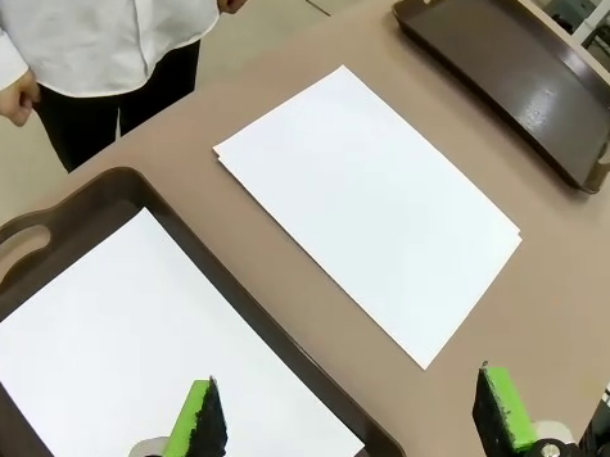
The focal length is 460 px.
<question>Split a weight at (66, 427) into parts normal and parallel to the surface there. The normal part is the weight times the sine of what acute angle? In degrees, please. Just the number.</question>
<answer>89</answer>
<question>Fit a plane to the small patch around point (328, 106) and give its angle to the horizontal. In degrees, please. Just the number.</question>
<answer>1</answer>
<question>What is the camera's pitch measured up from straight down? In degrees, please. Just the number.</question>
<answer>27</answer>
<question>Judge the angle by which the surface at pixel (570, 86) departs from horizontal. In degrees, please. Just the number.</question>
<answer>3</answer>
